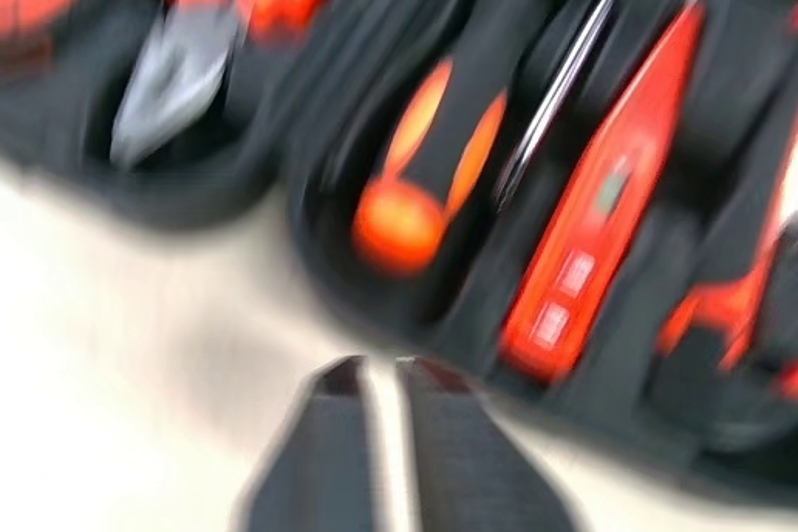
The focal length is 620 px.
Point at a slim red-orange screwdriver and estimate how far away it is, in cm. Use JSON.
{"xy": [599, 231], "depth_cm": 13.7}
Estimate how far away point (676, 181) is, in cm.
14.3
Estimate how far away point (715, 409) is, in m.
0.12
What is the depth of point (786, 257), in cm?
13.6
